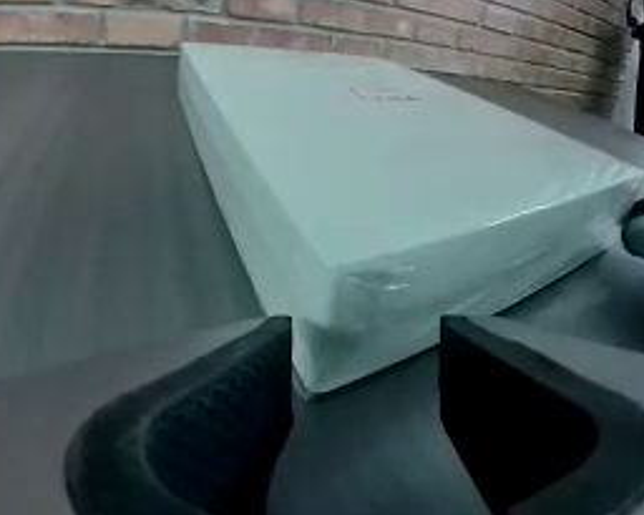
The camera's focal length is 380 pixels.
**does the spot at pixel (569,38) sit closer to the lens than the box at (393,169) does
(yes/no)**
no

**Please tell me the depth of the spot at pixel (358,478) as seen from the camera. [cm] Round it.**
about 12 cm

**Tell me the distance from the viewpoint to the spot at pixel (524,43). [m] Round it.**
about 0.74 m

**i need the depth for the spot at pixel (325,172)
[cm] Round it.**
about 13 cm

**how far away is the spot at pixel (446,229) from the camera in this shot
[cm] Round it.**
about 11 cm

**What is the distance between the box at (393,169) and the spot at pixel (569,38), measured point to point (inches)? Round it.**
about 43 in

